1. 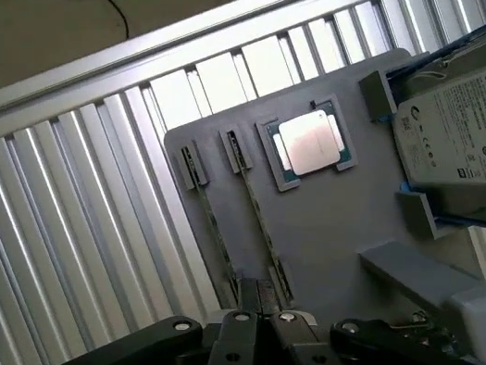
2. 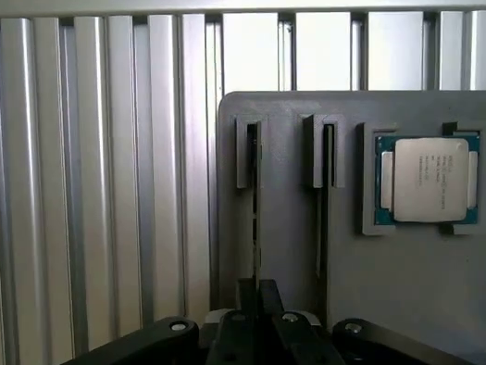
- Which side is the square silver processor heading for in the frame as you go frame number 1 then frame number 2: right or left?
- Right
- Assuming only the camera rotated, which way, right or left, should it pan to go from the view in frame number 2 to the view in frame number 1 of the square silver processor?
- Right
